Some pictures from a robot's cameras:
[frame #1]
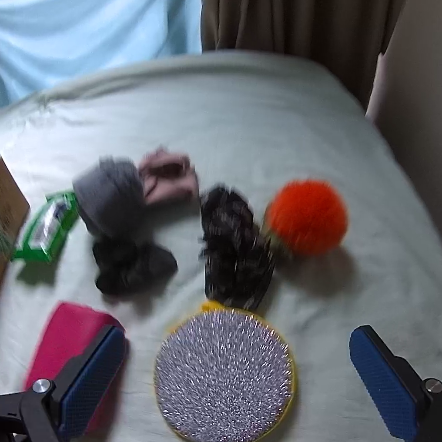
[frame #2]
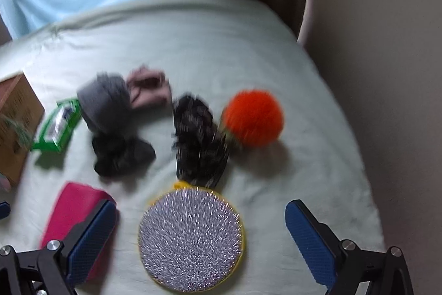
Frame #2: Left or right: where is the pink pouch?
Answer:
left
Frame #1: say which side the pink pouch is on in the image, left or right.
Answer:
left
